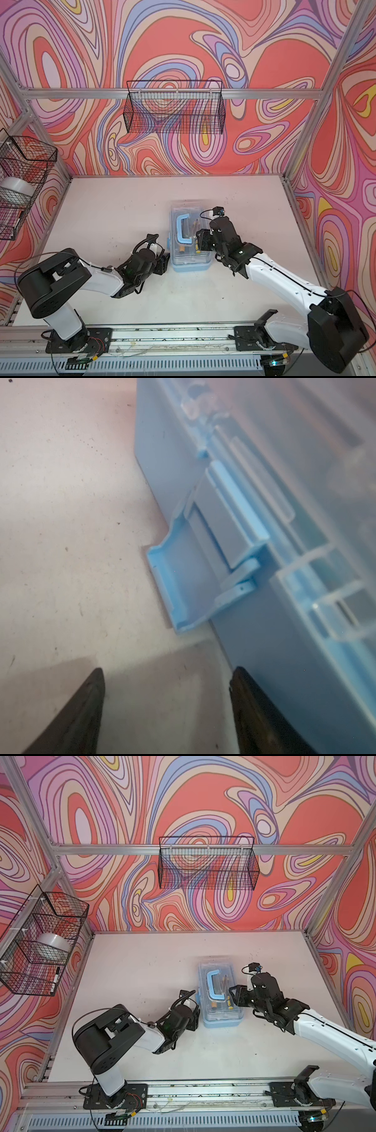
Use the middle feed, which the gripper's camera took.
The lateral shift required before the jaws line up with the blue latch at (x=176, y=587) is 0.7 centimeters to the right.
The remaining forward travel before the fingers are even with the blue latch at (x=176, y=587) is 3.8 centimeters.
